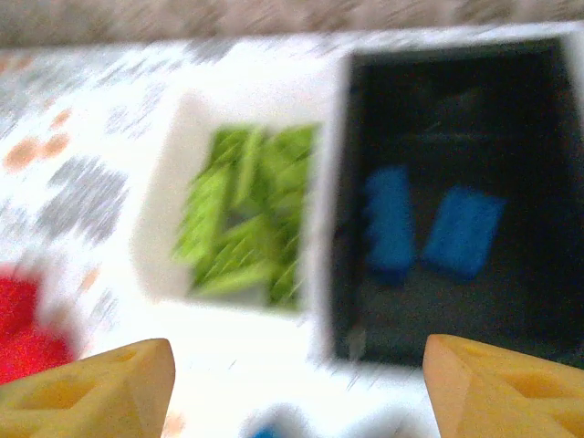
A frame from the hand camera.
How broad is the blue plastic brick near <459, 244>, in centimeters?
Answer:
3.4 centimeters
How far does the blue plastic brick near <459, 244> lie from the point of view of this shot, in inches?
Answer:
8.3 inches
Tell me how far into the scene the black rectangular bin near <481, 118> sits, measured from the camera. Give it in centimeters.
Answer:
24.2 centimeters
